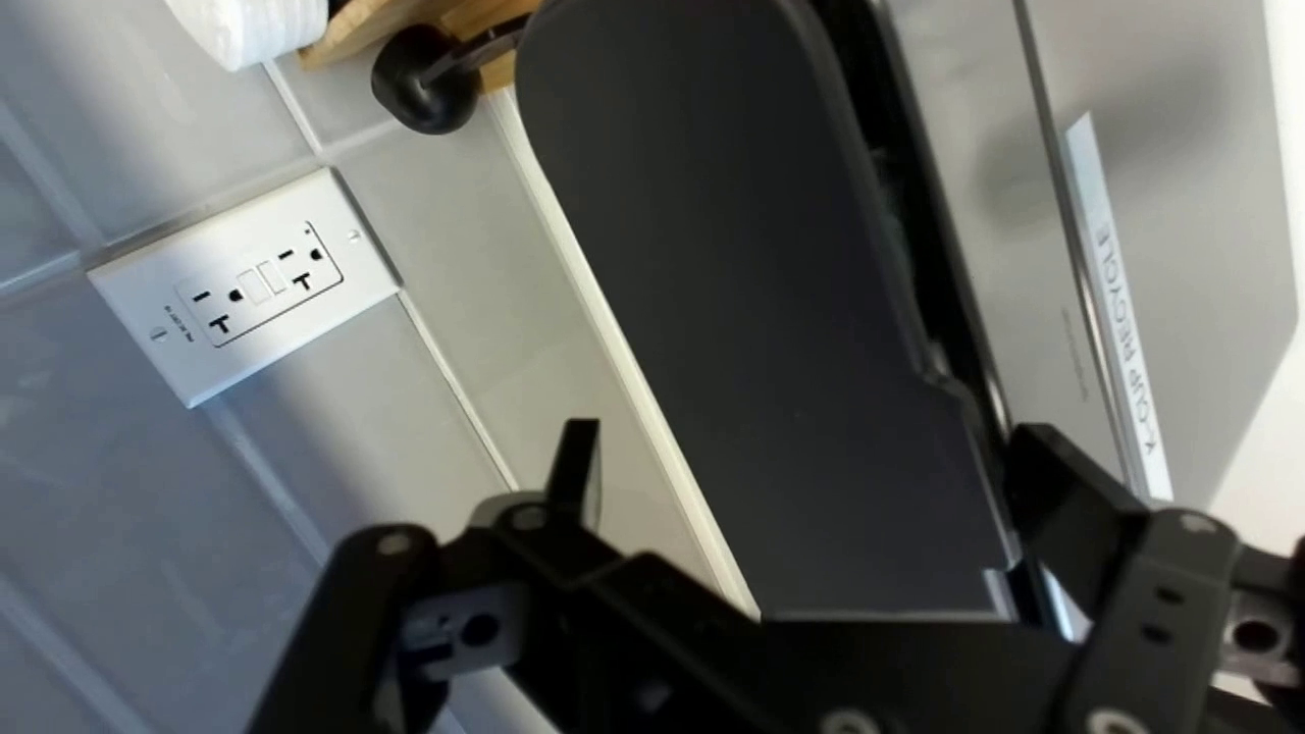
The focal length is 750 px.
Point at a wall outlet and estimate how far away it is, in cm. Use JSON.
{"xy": [242, 286], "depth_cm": 34.8}
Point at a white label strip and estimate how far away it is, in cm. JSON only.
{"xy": [1103, 253], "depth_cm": 18.2}
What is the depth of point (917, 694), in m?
0.083
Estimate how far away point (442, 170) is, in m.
0.406
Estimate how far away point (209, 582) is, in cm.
35.4
